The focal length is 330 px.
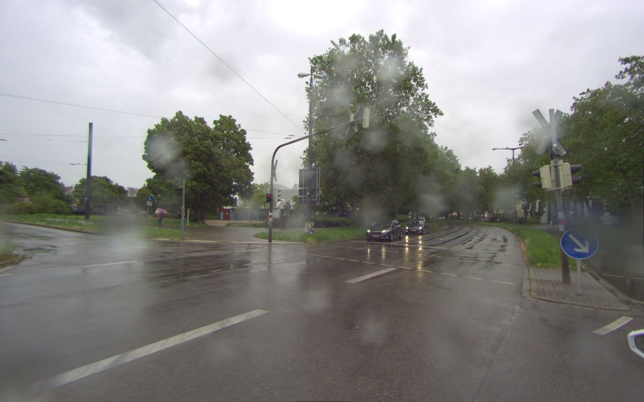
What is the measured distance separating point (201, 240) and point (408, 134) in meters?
22.2

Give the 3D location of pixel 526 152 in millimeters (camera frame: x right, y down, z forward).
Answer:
(28961, -7051, 47454)

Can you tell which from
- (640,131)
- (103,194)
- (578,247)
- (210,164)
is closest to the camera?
(578,247)

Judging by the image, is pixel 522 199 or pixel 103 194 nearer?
pixel 522 199

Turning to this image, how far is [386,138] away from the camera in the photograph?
98.5 feet

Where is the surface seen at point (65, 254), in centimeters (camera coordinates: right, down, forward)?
(-892, 168, 1136)

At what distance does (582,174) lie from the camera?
43.0m

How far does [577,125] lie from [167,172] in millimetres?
44847

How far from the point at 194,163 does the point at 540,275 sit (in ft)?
110

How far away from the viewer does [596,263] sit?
6.34 m

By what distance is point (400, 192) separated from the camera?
4795 cm

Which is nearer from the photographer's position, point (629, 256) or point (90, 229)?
point (629, 256)

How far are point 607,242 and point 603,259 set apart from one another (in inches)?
12.2

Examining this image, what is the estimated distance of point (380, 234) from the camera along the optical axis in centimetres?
2193

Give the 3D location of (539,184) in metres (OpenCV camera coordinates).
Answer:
(5.39, -0.45, 8.29)

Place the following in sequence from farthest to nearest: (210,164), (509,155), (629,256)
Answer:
(509,155) > (210,164) > (629,256)

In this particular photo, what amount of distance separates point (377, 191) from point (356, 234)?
2117cm

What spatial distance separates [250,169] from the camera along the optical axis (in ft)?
135

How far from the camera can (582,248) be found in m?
6.50

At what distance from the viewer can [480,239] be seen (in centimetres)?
743

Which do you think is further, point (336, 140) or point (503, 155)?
point (503, 155)

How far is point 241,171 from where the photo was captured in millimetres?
36761

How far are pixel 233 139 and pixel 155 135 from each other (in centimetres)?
861
